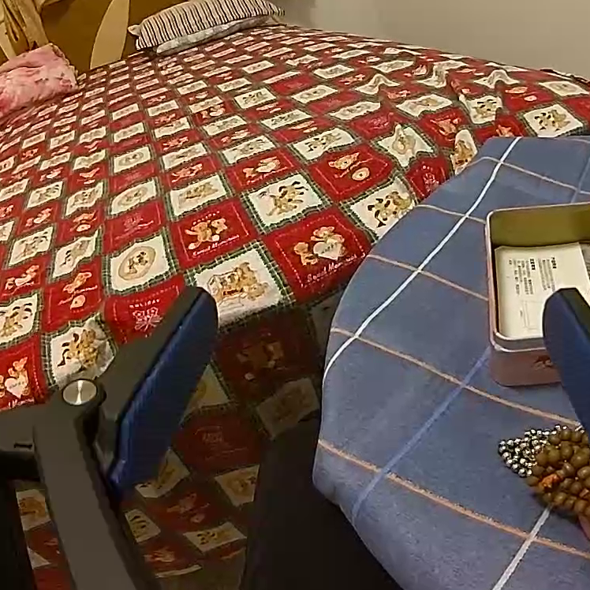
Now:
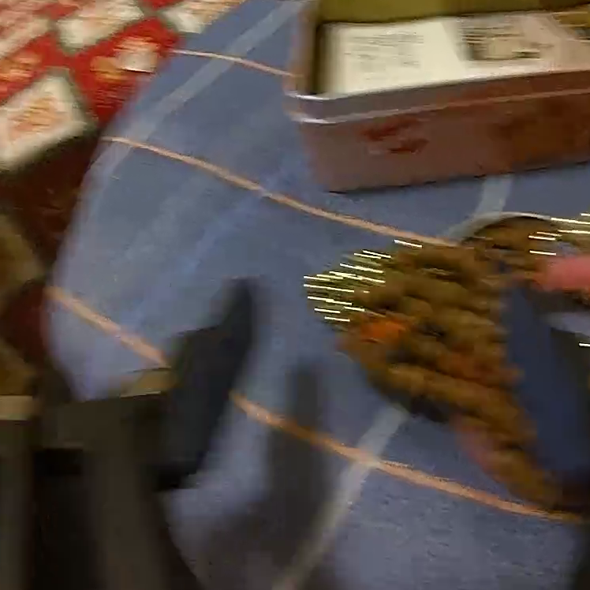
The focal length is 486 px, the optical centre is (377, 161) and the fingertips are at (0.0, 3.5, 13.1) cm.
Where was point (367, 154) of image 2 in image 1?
[533, 368]
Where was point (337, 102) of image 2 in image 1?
[523, 340]
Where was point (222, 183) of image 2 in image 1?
[434, 377]
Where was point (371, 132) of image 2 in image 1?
[538, 357]
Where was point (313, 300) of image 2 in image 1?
[503, 458]
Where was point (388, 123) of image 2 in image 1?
[550, 352]
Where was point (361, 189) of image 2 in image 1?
[524, 386]
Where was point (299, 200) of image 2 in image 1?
[485, 392]
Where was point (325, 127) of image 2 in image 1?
[510, 354]
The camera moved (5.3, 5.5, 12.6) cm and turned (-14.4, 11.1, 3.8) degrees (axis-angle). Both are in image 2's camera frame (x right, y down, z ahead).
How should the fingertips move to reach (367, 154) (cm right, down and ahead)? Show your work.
Match in image 1: (533, 368)
Lens distortion: too large to triangulate
Estimated depth ~ 19.9 cm
Right of the camera = (x - centre x) * depth / focal length = (367 - 377) * 19.9 / 486 = -0.4 cm
Down from the camera = (y - centre y) * depth / focal length = (154 - 161) * 19.9 / 486 = -0.3 cm
Offset = (right, down, depth) - fingertips = (-0.4, -0.3, 19.9) - (0.0, 3.5, 13.1) = (-0.4, -3.8, 6.8) cm
Between the fingers? no
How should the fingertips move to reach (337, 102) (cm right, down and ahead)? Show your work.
Match in image 1: (523, 340)
Lens distortion: too large to triangulate
Estimated depth ~ 18.3 cm
Right of the camera = (x - centre x) * depth / focal length = (337 - 377) * 18.3 / 486 = -1.5 cm
Down from the camera = (y - centre y) * depth / focal length = (102 - 161) * 18.3 / 486 = -2.2 cm
Offset = (right, down, depth) - fingertips = (-1.5, -2.2, 18.3) - (0.0, 3.5, 13.1) = (-1.5, -5.7, 5.2) cm
Between the fingers? no
